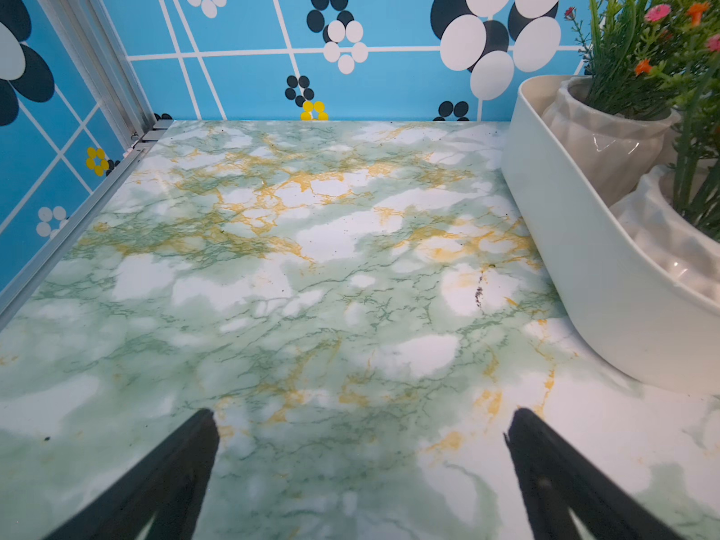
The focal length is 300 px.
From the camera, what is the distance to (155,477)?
7.1 centimetres

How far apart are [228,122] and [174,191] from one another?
13.7 cm

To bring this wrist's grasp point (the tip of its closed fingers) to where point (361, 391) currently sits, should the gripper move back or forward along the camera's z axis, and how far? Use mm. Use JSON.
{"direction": "forward", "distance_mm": 80}

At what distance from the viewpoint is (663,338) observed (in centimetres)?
15.2

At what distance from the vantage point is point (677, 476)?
0.514 feet

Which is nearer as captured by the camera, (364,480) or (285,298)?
(364,480)

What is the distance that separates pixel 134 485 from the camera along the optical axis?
66 mm

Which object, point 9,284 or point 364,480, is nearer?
point 364,480

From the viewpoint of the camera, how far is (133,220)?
260 millimetres

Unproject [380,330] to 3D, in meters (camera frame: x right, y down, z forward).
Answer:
(0.013, 0.036, 0.201)

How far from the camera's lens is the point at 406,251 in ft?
0.799

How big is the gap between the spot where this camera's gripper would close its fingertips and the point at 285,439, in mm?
84

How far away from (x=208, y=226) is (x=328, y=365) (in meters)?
0.160

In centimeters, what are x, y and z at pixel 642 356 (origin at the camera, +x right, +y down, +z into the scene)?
(15.4, 4.4, 16.9)

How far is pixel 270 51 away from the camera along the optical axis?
356 millimetres

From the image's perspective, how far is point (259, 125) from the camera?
1.199 feet

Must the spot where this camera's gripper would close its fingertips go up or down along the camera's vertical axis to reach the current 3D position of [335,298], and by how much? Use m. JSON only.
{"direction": "up", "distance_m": 0.027}

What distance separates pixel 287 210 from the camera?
27.1cm

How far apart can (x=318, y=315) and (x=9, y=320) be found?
0.205 m

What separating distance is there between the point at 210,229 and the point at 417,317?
18.5 cm

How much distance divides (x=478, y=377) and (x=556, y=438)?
105 mm

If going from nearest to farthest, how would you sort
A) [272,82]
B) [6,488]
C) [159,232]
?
[6,488], [159,232], [272,82]

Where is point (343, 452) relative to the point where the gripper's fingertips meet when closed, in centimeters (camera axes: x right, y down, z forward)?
(-0.8, 4.2, 6.2)

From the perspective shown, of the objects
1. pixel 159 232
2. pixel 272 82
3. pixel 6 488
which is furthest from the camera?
pixel 272 82

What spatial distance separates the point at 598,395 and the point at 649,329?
4.8 cm

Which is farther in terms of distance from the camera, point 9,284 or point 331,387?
point 9,284

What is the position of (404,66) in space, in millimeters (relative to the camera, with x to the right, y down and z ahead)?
(56, -243, 372)
